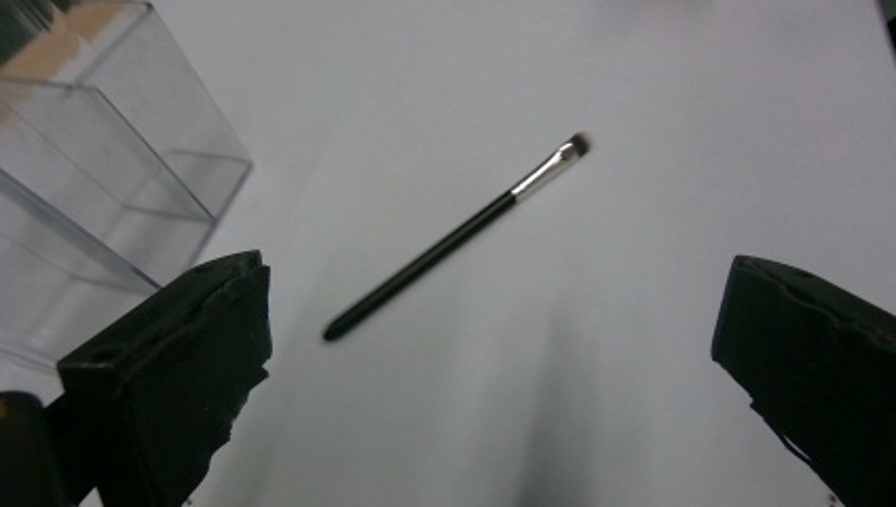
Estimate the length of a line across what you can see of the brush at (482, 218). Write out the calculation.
Real size ≈ 15.7 cm
Edges: (326, 338), (586, 139)
Size in pixels = √((586 − 326)² + (338 − 139)²) = 327 px
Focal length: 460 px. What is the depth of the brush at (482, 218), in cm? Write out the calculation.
Distance from the camera = focal length × real size / size in pixels = 460 × 15.7 / 327 = 22.1 cm
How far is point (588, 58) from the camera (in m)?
0.27
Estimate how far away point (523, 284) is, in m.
0.19
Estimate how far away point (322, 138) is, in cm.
25.1
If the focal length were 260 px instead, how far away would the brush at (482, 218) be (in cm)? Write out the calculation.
Distance from the camera = focal length × real size / size in pixels = 260 × 15.7 / 327 = 12.5 cm
